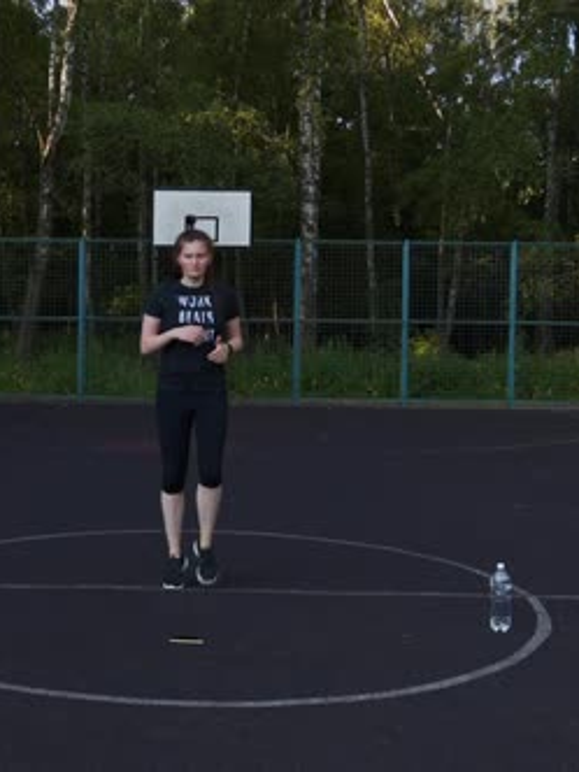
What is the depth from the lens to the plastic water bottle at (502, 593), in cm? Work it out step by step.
Opposite edges: (502, 562), (500, 633)
Actual size parallel to the image plane: about 29.8 cm
Apparent size = sqrt((502 - 500)^2 + (633 - 562)^2) = 71 px
Focal length: about 1190 px
Depth = focal length * actual size / apparent size = 1190 * 29.8 / 71 = 499.5 cm
